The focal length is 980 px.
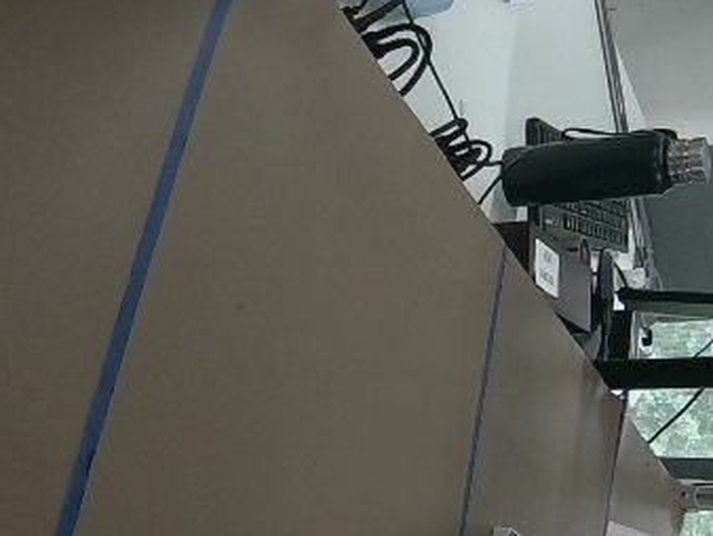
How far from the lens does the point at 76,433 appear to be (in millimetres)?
405

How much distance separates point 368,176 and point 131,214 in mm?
224

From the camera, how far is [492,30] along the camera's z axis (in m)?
1.131

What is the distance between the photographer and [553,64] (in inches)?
52.15

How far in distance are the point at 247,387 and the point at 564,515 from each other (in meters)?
0.553

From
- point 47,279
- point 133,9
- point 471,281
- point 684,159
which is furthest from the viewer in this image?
point 684,159

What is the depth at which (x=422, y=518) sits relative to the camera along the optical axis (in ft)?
2.227

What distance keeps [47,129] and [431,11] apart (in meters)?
0.575

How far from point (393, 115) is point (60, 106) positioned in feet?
0.988

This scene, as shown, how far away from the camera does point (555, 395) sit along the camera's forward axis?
0.949 m

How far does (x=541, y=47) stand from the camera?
1282mm

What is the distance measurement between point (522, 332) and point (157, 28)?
1.653 feet

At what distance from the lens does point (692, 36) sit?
239.8 cm

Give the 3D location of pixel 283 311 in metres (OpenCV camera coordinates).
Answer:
(-0.040, 0.024, 0.542)

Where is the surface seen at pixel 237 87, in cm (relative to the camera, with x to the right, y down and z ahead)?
(-6.1, -9.3, 51.6)

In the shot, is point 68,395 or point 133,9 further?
point 133,9

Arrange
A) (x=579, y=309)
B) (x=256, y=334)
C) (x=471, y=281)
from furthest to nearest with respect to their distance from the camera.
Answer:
1. (x=579, y=309)
2. (x=471, y=281)
3. (x=256, y=334)

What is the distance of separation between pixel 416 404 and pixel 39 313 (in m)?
0.342

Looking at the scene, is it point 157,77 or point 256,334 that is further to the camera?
point 256,334

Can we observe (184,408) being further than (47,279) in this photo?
Yes

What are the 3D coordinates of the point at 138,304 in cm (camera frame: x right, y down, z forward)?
(-9.7, 1.7, 44.2)

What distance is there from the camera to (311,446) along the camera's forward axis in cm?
55.9

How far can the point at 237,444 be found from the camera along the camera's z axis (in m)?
0.499
